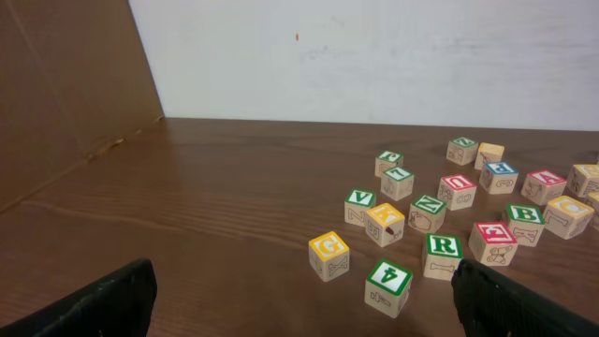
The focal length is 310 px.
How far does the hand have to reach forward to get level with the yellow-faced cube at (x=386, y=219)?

That'd be 0.193m.

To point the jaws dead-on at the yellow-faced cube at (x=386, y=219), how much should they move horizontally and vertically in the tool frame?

To line the gripper up with the yellow-faced cube at (x=386, y=219) in its own frame, it should move 0.089m to the right and 0.116m down.

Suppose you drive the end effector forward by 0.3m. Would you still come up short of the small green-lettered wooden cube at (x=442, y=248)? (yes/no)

No.

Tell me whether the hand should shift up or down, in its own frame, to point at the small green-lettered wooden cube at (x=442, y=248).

To aim directly at the small green-lettered wooden cube at (x=442, y=248), the end effector must shift, in its own frame, down.

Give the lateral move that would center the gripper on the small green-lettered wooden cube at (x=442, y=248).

About 0.130m to the right, I think.

